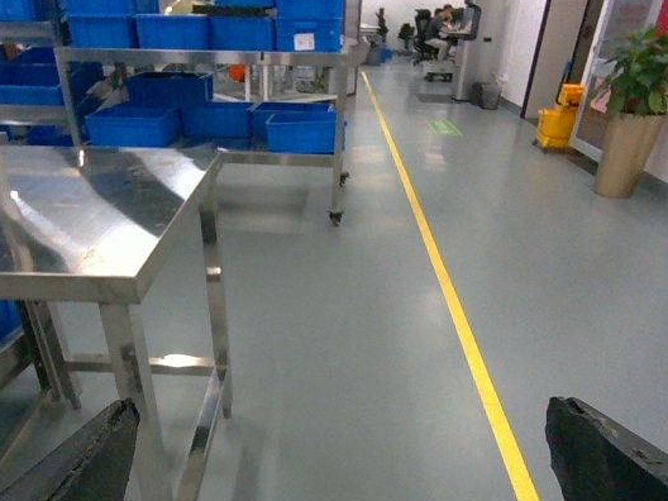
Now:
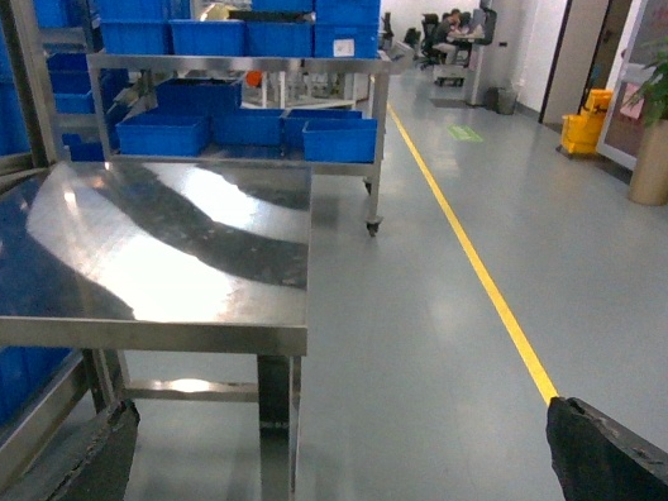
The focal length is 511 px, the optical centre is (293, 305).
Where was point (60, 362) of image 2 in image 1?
[1, 337]
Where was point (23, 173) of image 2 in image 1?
out of view
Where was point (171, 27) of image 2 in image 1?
[136, 21]
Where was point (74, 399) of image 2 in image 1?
[14, 370]
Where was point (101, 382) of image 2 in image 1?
[43, 356]
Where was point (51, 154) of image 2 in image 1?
out of view
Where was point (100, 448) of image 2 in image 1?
on the gripper
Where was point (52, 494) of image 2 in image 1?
on the gripper
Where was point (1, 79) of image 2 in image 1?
out of view
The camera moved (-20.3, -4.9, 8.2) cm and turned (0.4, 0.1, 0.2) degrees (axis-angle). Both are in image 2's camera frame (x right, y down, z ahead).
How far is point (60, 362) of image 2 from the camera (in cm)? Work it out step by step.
Match in image 1: (1, 337)
Lens distortion: small
Corrected for the turn = (1, 337) rotated by (-0.4, -0.1, -0.2) degrees = (0, 342)
Shift in x = 0 - 60 = -60 px
Pixels from centre = 0 - 293 = -293 px
Depth = (focal length × move right - pixels from centre × move ahead) / shift = (511 × (-20.3) - (-293) × 8.2) / (-60) = (-10373.3 - (-2402.6)) / (-60) = -7970.7 / (-60) = 132.8 cm
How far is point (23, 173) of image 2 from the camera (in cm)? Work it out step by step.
Match in image 1: out of view, so can't triangulate
Depth by eye ≈ 98.3 cm
